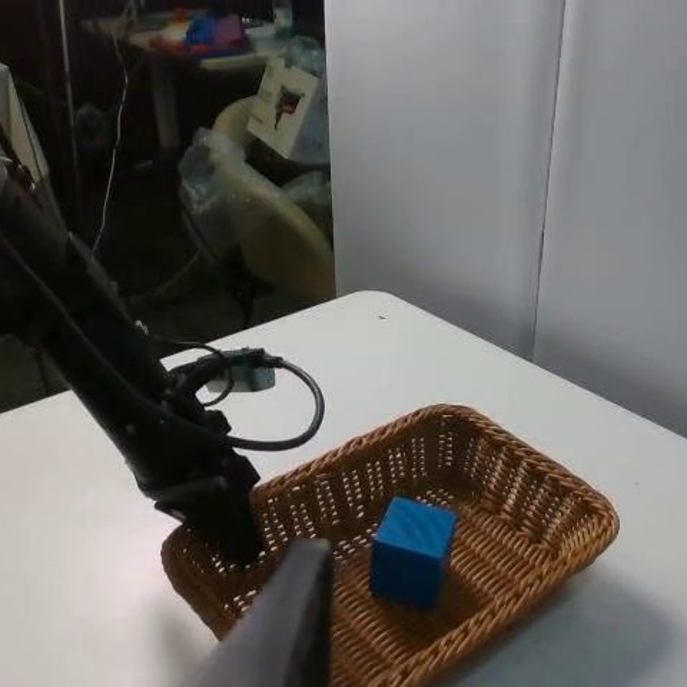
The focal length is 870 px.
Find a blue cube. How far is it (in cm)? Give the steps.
Pixel: (411, 547)
Edge pixels: (397, 602), (422, 503)
Span in the image = sqrt((422 - 397)^2 + (602 - 503)^2) = 102 px
True span: about 7.3 cm
Depth = focal length * true span / span in the image = 870 * 7.3 / 102 = 62.3 cm
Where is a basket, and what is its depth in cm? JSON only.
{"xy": [540, 494], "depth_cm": 68.7}
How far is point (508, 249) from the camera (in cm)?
102.2
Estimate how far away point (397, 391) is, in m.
0.923
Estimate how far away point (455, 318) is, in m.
1.143
